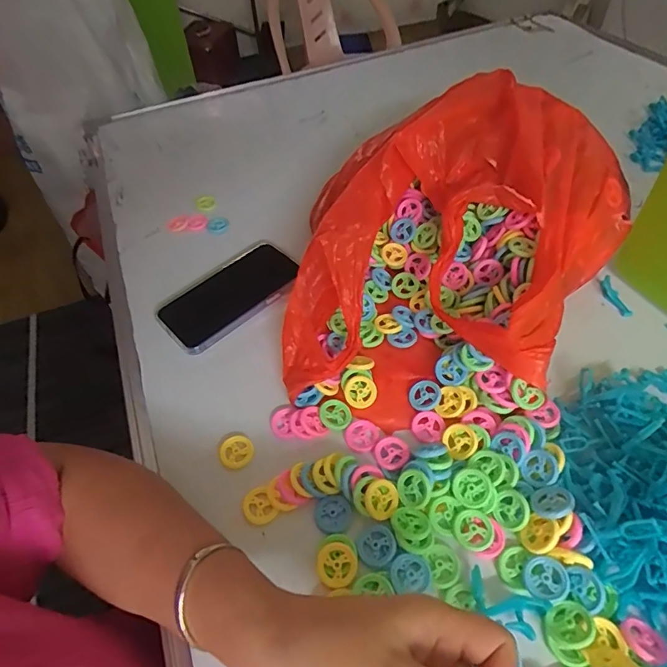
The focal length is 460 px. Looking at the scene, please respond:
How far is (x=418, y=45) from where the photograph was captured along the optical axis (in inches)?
37.50

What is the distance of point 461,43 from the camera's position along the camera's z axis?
935 millimetres

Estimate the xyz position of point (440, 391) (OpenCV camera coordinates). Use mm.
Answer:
(97, 52, 418)

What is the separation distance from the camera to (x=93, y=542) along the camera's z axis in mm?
301

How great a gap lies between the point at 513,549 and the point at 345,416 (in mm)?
168

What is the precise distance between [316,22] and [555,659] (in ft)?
5.523

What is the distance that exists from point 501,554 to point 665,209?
1.181ft

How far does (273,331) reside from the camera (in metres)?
0.499

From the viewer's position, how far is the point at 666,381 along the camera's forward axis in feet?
1.353

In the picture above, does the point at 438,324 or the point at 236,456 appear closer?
the point at 236,456

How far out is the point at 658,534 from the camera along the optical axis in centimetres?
29.4

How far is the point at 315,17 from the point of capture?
144.8cm

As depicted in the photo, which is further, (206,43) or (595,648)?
(206,43)

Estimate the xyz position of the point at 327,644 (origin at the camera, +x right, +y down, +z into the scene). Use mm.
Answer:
(-3, 144, 213)

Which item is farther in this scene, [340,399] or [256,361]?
[256,361]

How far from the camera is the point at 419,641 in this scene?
22.1 cm

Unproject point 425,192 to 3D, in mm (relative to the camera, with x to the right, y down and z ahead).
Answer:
(105, -161, 526)

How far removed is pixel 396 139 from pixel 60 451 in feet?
1.367

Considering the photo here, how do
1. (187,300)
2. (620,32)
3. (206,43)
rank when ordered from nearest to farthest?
(187,300) < (620,32) < (206,43)

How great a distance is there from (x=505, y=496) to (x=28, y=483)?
1.112 feet

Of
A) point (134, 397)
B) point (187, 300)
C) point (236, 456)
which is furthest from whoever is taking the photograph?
point (134, 397)

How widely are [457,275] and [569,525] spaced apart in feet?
0.836

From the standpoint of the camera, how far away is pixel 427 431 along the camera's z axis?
403 millimetres
